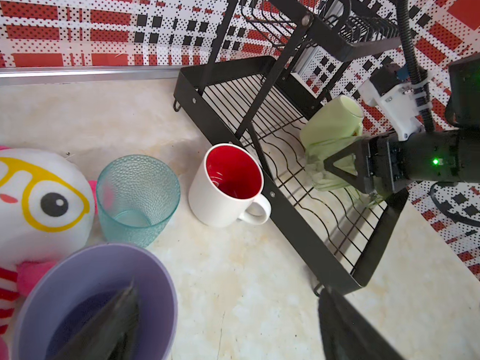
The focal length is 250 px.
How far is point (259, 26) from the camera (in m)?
0.636
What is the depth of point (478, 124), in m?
0.241
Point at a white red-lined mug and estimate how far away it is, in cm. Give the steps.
Position in the image: (219, 205)
Edges: (190, 187), (263, 182)
Apparent size = sqrt((263 - 190)^2 + (187 - 182)^2) = 73 px
Actual size ≈ 9.9 cm
Depth = focal length * actual size / apparent size = 250 * 9.9 / 73 = 33.9 cm
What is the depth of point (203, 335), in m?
0.276
